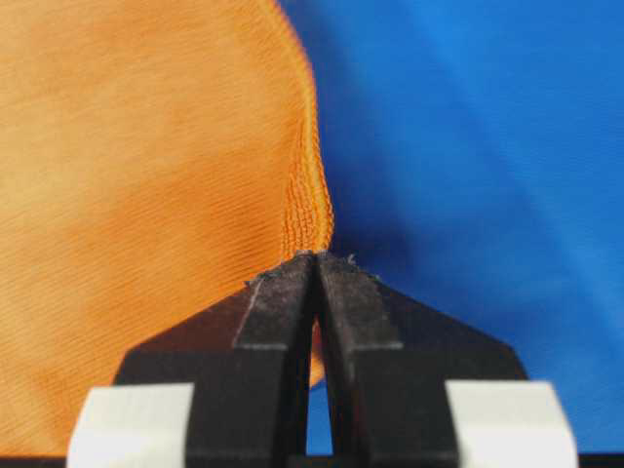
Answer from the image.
Depth estimate for the spot at (204,125), please.
[1] 137 millimetres
[2] 206 millimetres
[2]

For my depth test, please say which of the spot at (166,341) and the spot at (447,254) is the farther object.
[1] the spot at (166,341)
[2] the spot at (447,254)
[2]

Estimate the camera's range to the spot at (167,120).
[1] 104 millimetres
[2] 207 millimetres
[2]

Between the spot at (174,370) and the spot at (580,159), what's the distance?
[1] 164 millimetres
[2] 77 millimetres
[1]

